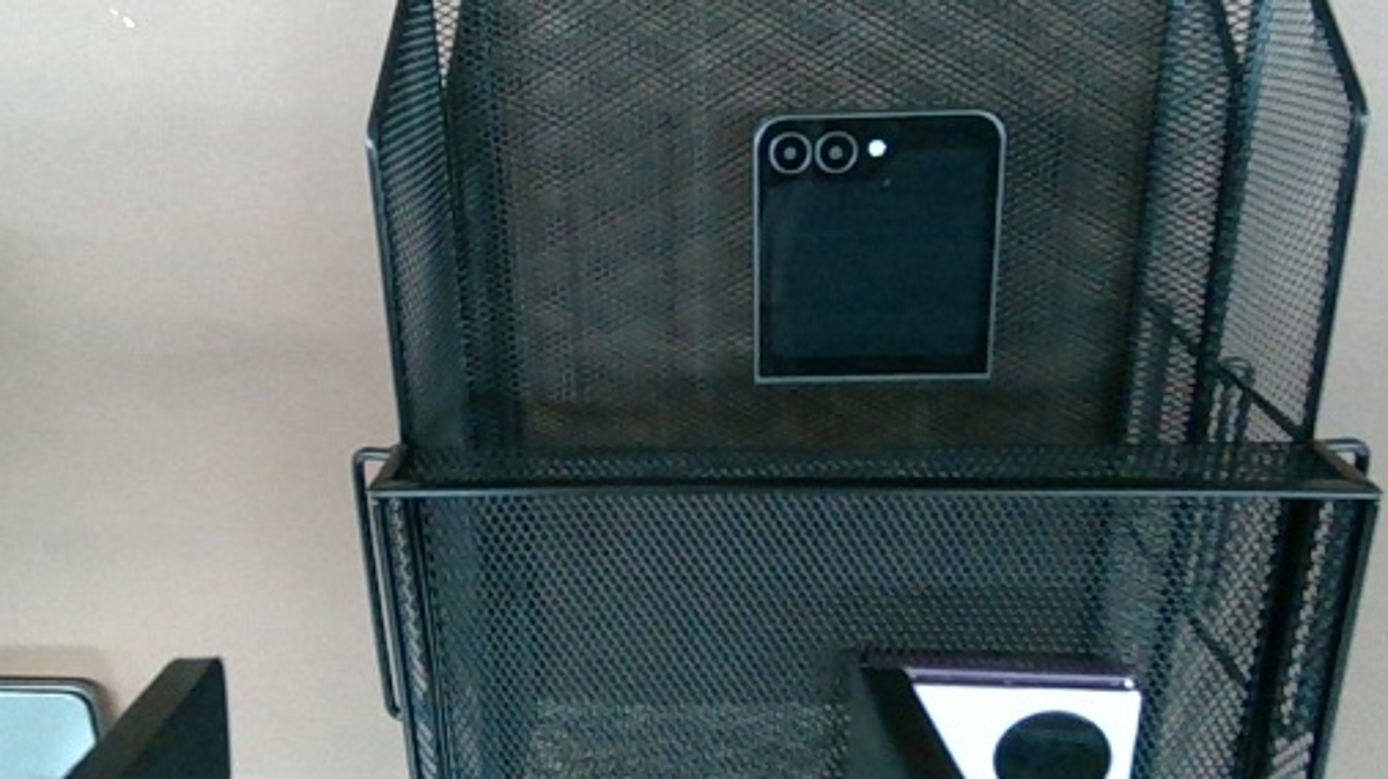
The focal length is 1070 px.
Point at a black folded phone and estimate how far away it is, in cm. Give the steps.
Position in the image: (879, 248)
Edges: (878, 114), (882, 380)
Span in pixels = sqrt((882 - 878)^2 + (380 - 114)^2) = 266 px
Real span ≈ 8.0 cm
Distance from the camera = focal length * real span / span in pixels = 1070 * 8.0 / 266 = 32.2 cm
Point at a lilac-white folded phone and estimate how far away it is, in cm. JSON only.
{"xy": [1024, 741], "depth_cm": 29.1}
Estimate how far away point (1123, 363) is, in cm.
40.1
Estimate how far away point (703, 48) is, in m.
0.378
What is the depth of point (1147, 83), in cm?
36.9
